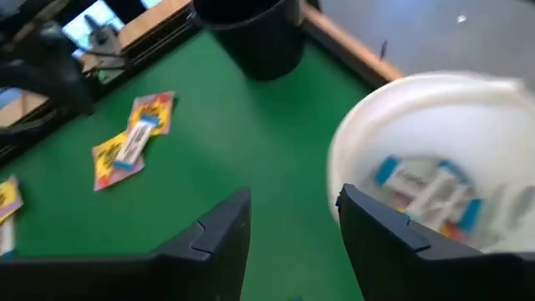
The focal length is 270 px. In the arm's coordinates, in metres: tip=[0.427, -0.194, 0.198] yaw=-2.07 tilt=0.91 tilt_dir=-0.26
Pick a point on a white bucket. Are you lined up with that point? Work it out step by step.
White bucket: at (456, 117)
Spot straight below the gripper: (339, 261)
Offset right in the picture ~ 0.115 m
Offset up in the picture ~ 0.097 m
Picture right, in the arm's axes = (cos(yaw), sin(yaw)) = (cos(-2.07), sin(-2.07)) = (-0.479, -0.878)
Picture up, in the arm's axes = (-sin(yaw), cos(yaw)) = (0.878, -0.479)
Move = offset right * picture right + offset up * picture up = 0.115 * (-0.479, -0.878) + 0.097 * (0.878, -0.479) = (0.030, -0.147) m
Target = tip + move = (0.427, -0.194) + (0.030, -0.147) = (0.457, -0.341) m
Length of the move = sqrt(0.030**2 + (-0.147)**2) = 0.150 m
Lined up (within 0.02 m)? 0.150 >= 0.02, so no
